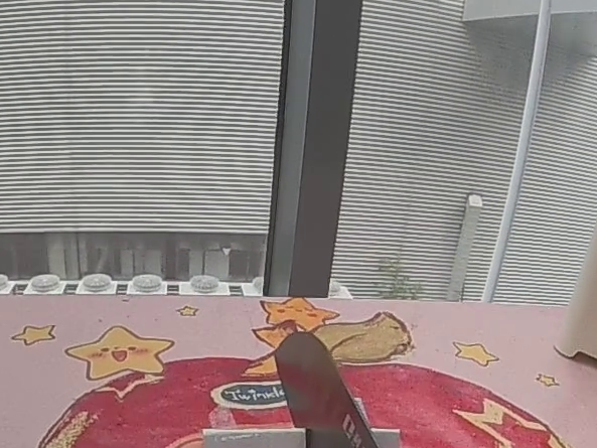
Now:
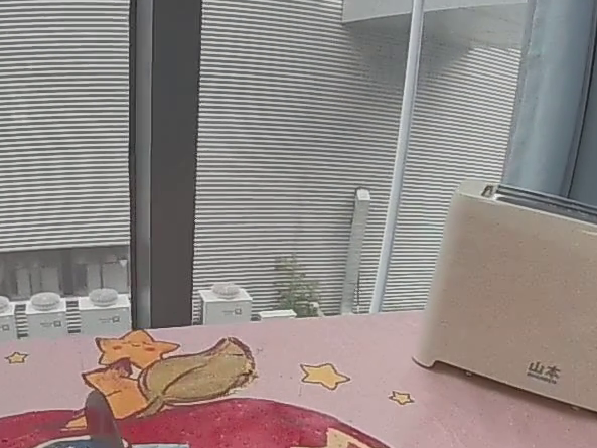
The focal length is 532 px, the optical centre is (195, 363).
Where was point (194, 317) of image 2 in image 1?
[334, 298]
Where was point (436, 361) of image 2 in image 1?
[577, 352]
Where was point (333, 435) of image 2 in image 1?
[489, 404]
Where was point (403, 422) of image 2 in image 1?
[550, 401]
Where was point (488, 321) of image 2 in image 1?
out of view
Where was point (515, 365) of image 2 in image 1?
out of view
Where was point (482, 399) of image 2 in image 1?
out of view
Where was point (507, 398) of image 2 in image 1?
out of view
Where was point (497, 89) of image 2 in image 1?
out of view
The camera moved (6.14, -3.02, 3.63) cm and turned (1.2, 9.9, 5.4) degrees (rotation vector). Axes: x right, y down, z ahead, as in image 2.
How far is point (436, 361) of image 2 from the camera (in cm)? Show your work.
Match in image 1: (577, 352)
Lens distortion: too large to triangulate
Depth by eye: about 48.1 cm
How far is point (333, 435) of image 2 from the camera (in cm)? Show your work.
Match in image 1: (489, 404)
Lens distortion: too large to triangulate
Depth by eye: about 37.9 cm
